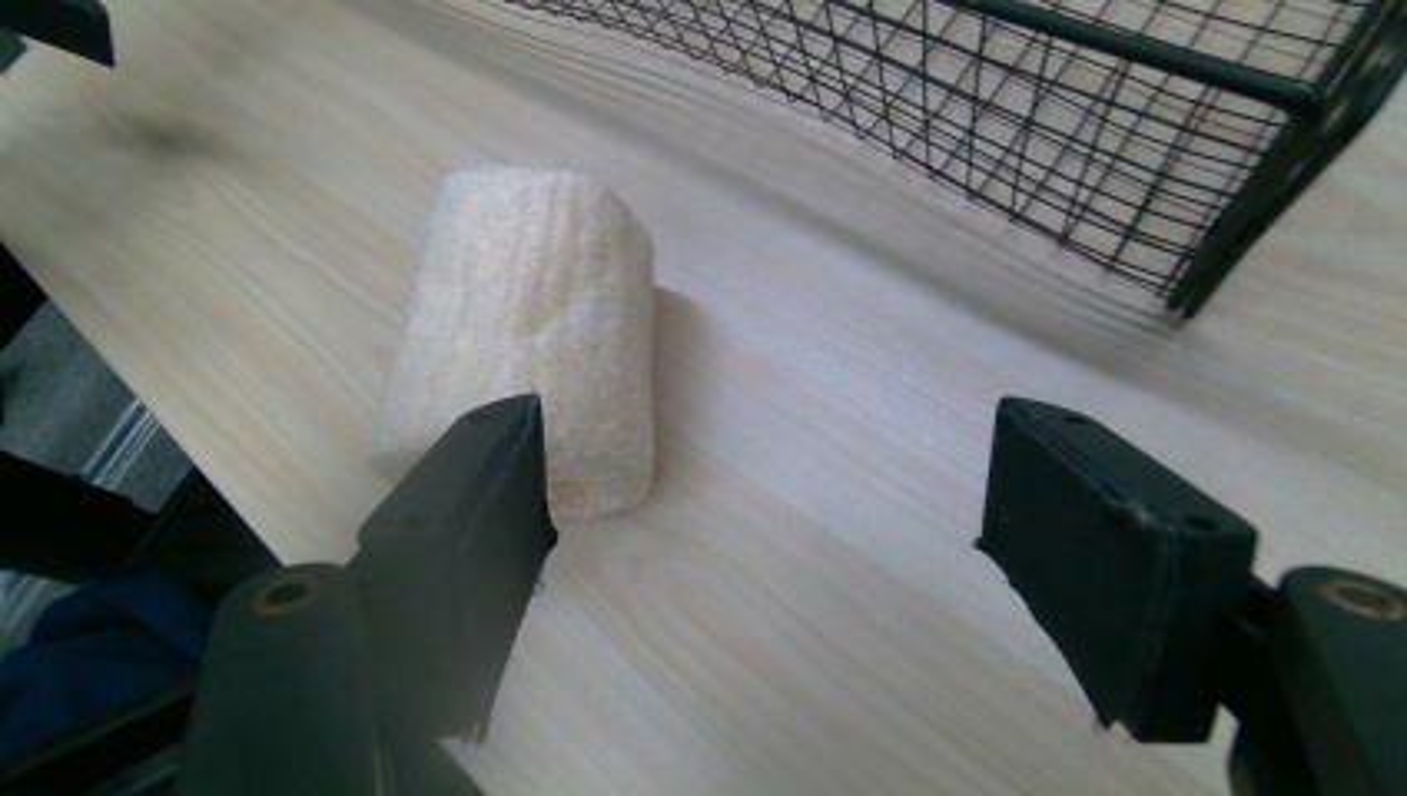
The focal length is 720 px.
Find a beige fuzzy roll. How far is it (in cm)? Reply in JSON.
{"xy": [529, 323], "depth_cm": 16.2}
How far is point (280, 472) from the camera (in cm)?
24.5
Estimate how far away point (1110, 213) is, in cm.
18.7
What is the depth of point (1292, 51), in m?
0.184
